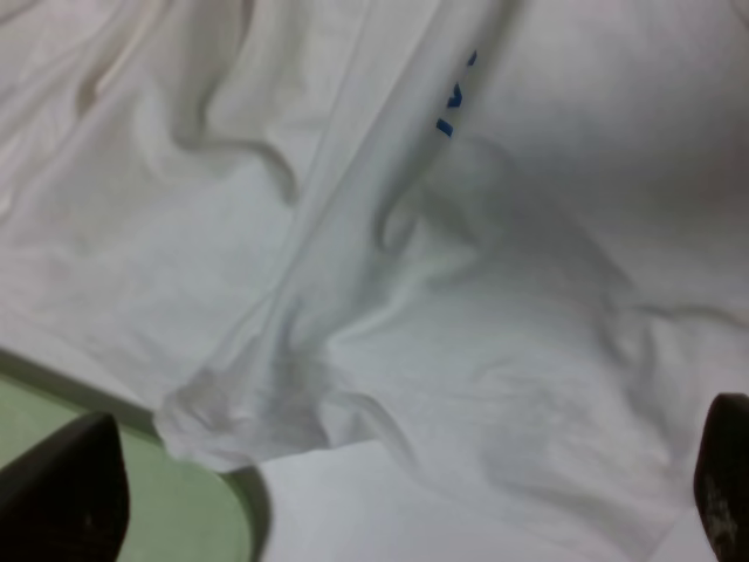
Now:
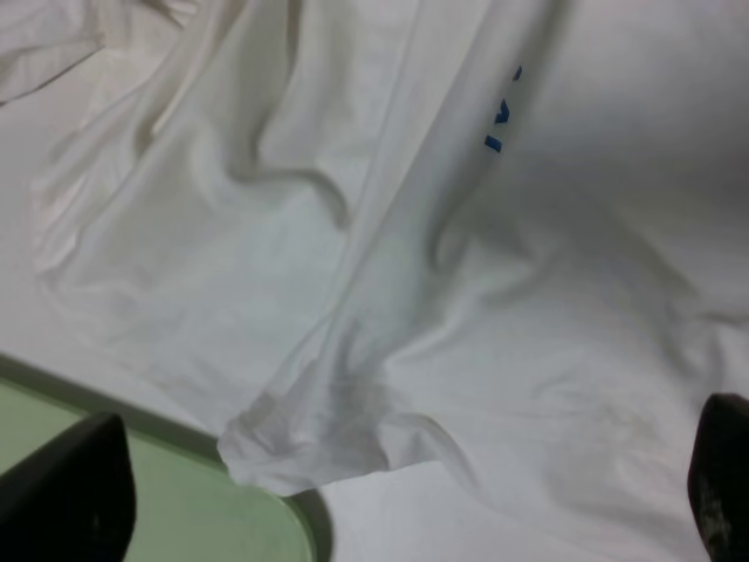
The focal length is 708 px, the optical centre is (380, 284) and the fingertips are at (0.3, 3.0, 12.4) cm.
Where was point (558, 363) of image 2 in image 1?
[498, 348]
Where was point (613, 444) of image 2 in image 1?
[548, 429]
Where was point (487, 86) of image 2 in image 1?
[441, 68]
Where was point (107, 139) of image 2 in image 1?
[47, 95]
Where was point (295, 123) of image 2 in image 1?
[246, 92]
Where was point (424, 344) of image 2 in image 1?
[367, 324]
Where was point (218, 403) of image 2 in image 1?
[156, 376]
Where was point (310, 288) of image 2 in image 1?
[255, 263]
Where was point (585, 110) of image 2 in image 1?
[536, 102]
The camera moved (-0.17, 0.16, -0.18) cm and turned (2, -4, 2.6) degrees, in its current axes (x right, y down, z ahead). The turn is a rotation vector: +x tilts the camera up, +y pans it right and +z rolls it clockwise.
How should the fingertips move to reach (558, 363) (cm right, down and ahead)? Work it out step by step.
Match in image 1: (498, 348)
Lens distortion: small
Without the rotation = (498, 348) rotated by (-2, 4, -2.6) degrees = (553, 367)
Shift in x = 553 - 558 = -5 px, too small to triangulate
Depth ≈ 27.2 cm
Right of the camera = (x - centre x) × depth / focal length = (558 - 380) × 27.2 / 708 = 6.8 cm
Down from the camera = (y - centre y) × depth / focal length = (363 - 284) × 27.2 / 708 = 3.0 cm
From the fingertips = (right, down, depth) - fingertips = (6.8, 3.0, 27.2) - (0.3, 3.0, 12.4) = (6.5, 0.0, 14.8) cm
Between the fingers? no
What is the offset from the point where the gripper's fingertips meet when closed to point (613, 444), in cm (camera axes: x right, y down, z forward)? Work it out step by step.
Match in image 1: (548, 429)
Lens distortion: small
Without the rotation = (548, 429) rotated by (-2, 4, -2.6) degrees = (610, 449)
Shift in y = 449 - 444 = 5 px, too small to triangulate
Depth ≈ 27.1 cm
Right of the camera ≈ 8.8 cm
Down from the camera ≈ 6.0 cm
From the fingertips = (right, down, depth) - fingertips = (8.8, 6.0, 27.1) - (0.3, 3.0, 12.4) = (8.5, 3.0, 14.7) cm
Between the fingers? no
